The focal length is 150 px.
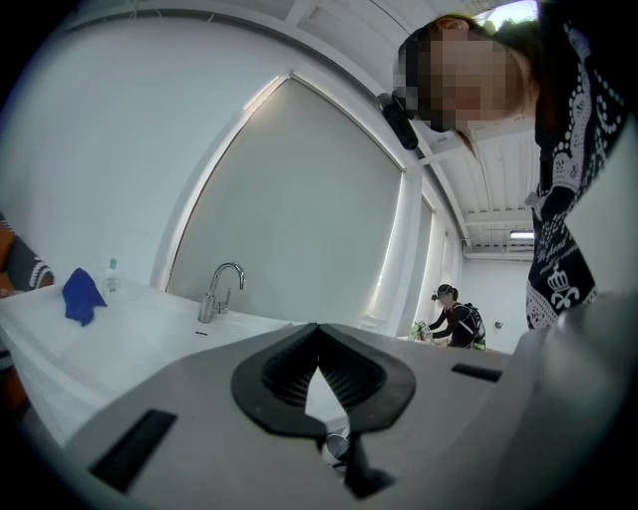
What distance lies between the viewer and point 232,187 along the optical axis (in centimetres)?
71.2

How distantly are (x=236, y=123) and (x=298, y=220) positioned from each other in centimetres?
69.4

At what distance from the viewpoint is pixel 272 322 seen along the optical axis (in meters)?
0.658

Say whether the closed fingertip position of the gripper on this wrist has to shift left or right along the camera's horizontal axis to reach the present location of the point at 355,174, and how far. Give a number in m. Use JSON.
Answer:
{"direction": "right", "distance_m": 0.320}

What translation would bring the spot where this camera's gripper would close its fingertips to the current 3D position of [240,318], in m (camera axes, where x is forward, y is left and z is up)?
(0.475, 0.334, -0.230)

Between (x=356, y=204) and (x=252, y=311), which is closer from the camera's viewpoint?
(x=252, y=311)

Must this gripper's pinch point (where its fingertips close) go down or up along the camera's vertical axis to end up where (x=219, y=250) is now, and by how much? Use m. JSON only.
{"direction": "up", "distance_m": 0.067}

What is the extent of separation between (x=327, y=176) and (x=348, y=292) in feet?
2.920

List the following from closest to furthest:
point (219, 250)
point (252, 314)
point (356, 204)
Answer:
point (219, 250), point (252, 314), point (356, 204)

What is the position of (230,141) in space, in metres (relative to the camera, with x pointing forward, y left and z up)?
(0.679, 0.488, 0.639)

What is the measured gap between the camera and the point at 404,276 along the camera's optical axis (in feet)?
4.281

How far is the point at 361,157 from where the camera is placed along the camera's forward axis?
1.189 m

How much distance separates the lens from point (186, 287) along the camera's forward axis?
0.607 metres

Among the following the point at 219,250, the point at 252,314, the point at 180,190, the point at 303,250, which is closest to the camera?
the point at 180,190

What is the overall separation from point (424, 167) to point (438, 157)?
0.780ft

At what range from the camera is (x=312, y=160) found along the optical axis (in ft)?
3.105

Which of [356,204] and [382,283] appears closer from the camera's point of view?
[356,204]

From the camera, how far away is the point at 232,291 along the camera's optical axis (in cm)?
72.7

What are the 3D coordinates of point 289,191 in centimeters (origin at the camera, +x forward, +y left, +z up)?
(87.4, 16.1, 37.6)

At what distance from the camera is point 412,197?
4.669ft

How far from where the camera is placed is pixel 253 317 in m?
0.628

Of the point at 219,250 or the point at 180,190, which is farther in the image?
the point at 219,250

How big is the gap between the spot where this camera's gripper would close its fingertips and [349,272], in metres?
1.077

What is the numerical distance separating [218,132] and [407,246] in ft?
5.370

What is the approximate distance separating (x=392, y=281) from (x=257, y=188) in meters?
1.343

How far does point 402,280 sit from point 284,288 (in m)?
1.080

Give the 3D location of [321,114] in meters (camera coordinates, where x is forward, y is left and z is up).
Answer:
(0.969, -0.045, 1.138)
